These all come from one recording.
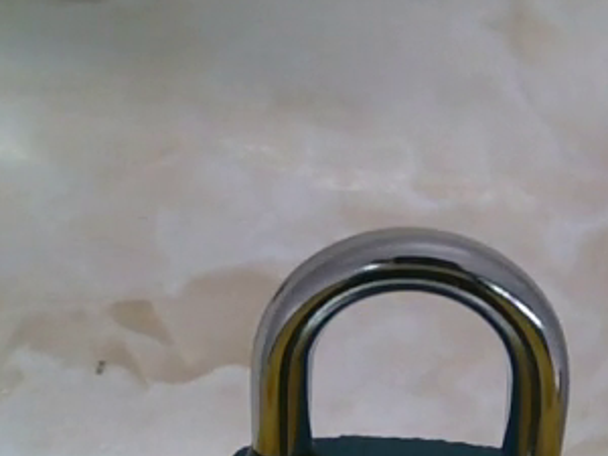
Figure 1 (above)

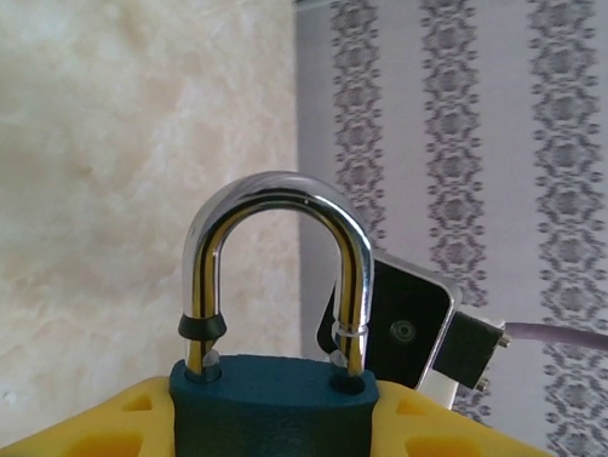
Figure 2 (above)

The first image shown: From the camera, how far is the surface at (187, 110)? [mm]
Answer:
approx. 179 mm
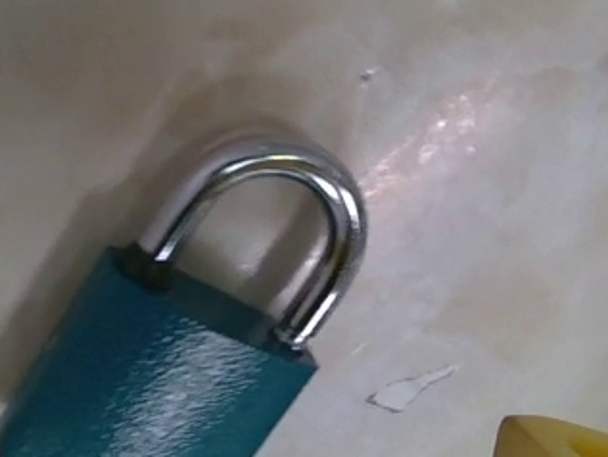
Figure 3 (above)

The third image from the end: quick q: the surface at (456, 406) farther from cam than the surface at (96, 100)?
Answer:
yep
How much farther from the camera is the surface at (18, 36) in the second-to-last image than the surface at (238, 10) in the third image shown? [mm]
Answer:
180 mm
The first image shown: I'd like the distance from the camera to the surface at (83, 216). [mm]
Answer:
approx. 178 mm
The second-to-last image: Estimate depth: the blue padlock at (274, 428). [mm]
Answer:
approx. 75 mm
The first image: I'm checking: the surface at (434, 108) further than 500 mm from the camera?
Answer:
nope
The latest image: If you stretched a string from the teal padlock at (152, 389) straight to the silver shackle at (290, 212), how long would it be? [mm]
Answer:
approx. 34 mm
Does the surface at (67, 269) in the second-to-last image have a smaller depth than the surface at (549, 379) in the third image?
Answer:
nope
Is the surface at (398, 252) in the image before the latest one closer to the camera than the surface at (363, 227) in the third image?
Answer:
nope
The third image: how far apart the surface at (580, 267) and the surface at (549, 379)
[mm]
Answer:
approx. 24 mm
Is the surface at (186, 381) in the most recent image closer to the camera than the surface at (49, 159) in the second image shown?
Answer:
yep
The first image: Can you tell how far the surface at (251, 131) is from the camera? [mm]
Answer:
approx. 183 mm
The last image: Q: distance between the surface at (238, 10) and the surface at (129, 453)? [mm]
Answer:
approx. 65 mm
